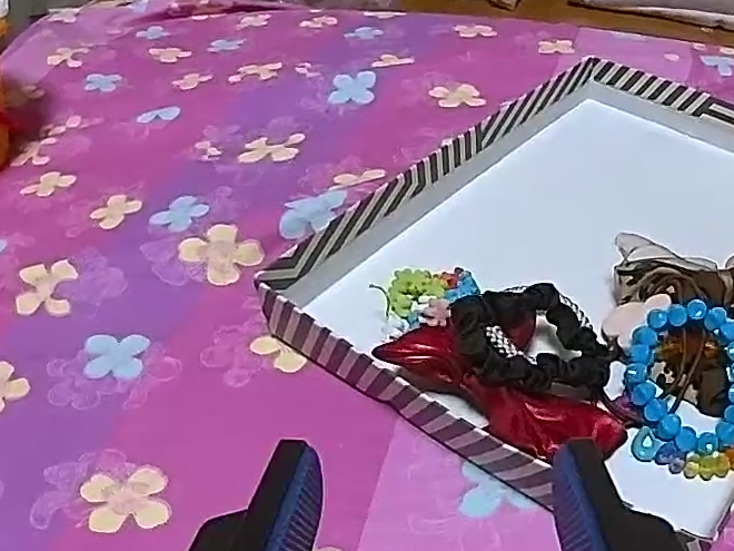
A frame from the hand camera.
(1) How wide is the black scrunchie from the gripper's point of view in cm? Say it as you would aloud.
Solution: six centimetres
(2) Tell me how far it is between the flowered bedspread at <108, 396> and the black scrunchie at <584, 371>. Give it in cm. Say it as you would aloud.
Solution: twenty-two centimetres
